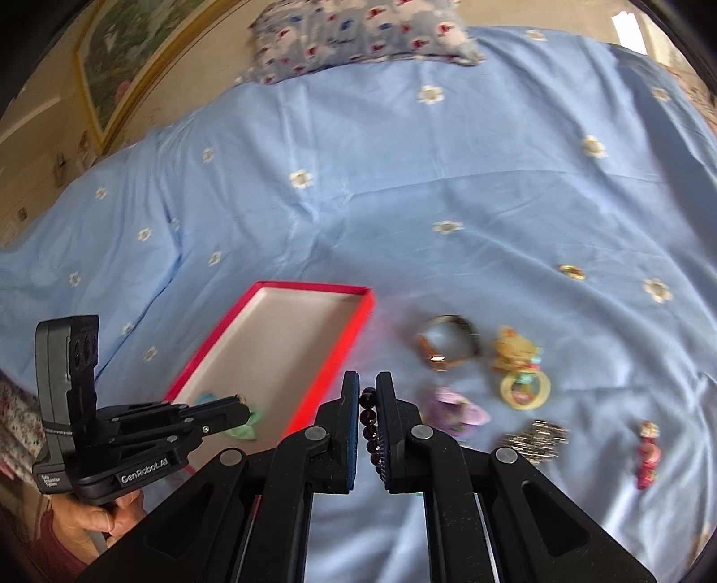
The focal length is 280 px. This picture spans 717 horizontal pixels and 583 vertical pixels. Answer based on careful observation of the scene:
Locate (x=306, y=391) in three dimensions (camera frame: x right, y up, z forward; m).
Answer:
(-0.062, -0.089, 0.279)

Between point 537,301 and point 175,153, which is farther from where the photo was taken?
point 175,153

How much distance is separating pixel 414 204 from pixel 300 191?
243mm

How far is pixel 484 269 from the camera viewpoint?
31.6 centimetres

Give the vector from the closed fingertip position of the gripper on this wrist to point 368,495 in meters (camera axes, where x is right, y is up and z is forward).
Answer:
(0.002, -0.107, 0.046)

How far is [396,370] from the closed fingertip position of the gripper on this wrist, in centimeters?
14.2

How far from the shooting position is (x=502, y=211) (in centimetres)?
38.2

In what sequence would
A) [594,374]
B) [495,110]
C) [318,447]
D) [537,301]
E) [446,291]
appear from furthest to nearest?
[495,110], [446,291], [537,301], [594,374], [318,447]

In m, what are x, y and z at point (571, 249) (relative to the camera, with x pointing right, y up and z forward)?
(0.283, 0.080, 0.293)

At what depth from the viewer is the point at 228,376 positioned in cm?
32.9

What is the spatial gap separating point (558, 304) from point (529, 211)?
19.9 cm

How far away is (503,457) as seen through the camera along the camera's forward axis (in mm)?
65

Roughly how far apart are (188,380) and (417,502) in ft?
1.088

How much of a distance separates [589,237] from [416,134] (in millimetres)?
362

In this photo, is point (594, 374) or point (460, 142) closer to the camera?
point (594, 374)

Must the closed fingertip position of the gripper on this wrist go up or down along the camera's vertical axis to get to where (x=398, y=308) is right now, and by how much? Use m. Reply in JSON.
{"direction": "up", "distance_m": 0.035}

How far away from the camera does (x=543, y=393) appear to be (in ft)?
0.597

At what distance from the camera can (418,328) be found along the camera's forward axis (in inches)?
11.69

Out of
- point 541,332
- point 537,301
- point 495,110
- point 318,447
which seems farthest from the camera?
point 495,110

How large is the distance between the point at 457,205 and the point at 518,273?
0.638 ft

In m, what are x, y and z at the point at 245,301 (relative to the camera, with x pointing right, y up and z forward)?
(-0.190, 0.010, 0.412)

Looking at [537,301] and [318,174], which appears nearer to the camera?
[537,301]

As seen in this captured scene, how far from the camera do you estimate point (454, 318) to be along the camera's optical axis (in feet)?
0.919

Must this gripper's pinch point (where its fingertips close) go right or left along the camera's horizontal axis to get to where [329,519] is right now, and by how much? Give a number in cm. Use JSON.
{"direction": "left", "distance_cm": 2.8}

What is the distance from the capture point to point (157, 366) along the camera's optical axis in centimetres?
42.3

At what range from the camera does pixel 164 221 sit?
71.7cm

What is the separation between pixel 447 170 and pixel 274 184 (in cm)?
37.1
